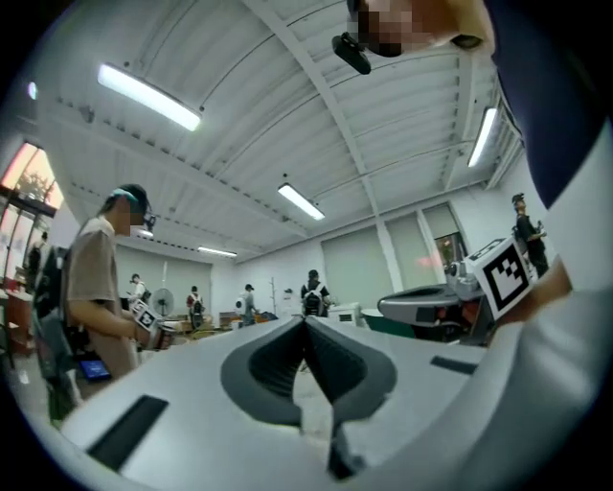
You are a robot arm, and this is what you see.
The range from the camera to point (240,196) is 2.29 meters.
The z-distance from the camera to point (367,223) is 3.45 meters.
Measured from the camera, point (351,202) is 3.01 meters away.
Seen from the camera, of point (374,305) and point (183,318) the further one is point (183,318).
The distance from the camera to point (341,114) is 1.16 meters.
Seen from the camera, point (413,148) lies at a depth of 1.66 meters.
